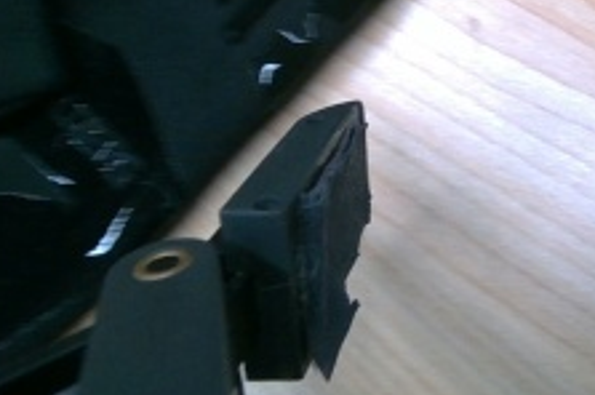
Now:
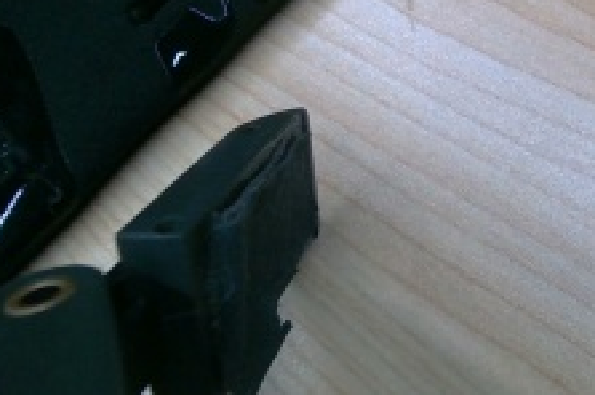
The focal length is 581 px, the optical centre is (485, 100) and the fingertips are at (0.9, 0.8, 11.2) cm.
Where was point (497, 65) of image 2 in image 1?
[558, 86]
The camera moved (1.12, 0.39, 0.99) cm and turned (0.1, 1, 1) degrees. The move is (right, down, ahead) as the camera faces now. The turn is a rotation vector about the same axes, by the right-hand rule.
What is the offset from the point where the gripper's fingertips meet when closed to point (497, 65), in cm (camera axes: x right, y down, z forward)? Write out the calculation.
In image 1: (558, 86)
Lens distortion: small
Without the rotation = (558, 86) rotated by (-0.1, -1, -1) degrees = (547, 86)
Shift in x = 547 − 497 = 50 px
Pixels from centre = 547 − 485 = 62 px
Depth = (focal length × move right − pixels from centre × move ahead) ÷ shift = (581 × 1.12 − 62 × 0.99) ÷ 50 = (650.72 − 61.38) ÷ 50 = 589.34 ÷ 50 = 11.8 cm
Right of the camera = (x − centre x) × depth ÷ focal length = (497 − 485) × 11.8 ÷ 581 = 0.2 cm
Down from the camera = (y − centre y) × depth ÷ focal length = (65 − 100) × 11.8 ÷ 581 = -0.7 cm
From the fingertips = (right, down, depth) − fingertips = (0.2, -0.7, 11.8) − (0.9, 0.8, 11.2) = (-0.7, -1.5, 0.6) cm
Would closing now pinch that exact spot? maybe
